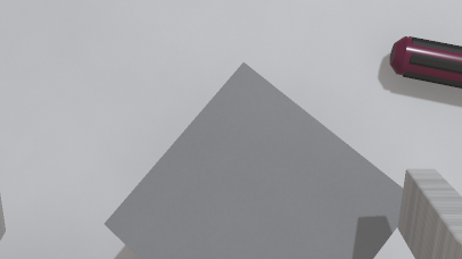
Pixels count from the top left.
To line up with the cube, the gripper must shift right.
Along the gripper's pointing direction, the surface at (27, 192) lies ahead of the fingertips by 7 cm.
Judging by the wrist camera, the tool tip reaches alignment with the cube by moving down.
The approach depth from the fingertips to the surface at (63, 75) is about 10 cm.
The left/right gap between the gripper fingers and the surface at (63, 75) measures 6 cm left.
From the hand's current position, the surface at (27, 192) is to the left.
